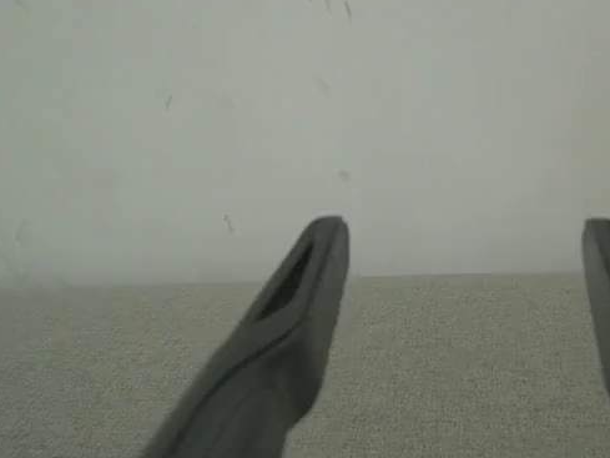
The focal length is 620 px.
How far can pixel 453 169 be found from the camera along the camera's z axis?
0.543m

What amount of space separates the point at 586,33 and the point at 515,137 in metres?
0.109

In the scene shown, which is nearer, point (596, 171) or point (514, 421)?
point (514, 421)

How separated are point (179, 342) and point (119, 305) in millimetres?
83

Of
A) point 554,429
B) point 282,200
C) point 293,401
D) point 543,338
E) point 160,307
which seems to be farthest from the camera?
point 282,200

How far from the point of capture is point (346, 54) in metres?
0.519

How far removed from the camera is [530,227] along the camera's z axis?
1.799 feet

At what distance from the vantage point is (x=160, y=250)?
68.3 centimetres

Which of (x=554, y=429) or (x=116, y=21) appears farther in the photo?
(x=116, y=21)

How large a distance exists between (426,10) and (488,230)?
0.213 meters

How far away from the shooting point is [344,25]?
1.661 ft

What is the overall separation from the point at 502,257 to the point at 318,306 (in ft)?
1.692

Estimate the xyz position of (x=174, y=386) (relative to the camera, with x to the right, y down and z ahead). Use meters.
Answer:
(-0.071, 0.089, 0.397)

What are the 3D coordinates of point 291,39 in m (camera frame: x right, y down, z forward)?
(-0.012, -0.160, 0.526)

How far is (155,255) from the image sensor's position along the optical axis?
68.8 centimetres

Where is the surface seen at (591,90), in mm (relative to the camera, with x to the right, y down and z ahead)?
(236, -114, 470)

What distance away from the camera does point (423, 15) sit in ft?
1.582

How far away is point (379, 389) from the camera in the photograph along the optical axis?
0.357m

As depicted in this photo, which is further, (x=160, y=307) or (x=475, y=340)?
(x=160, y=307)

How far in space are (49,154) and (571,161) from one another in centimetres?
49.3

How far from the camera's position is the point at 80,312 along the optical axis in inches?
19.76

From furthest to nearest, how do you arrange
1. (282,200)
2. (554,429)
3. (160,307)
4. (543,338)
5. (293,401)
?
(282,200)
(160,307)
(543,338)
(554,429)
(293,401)
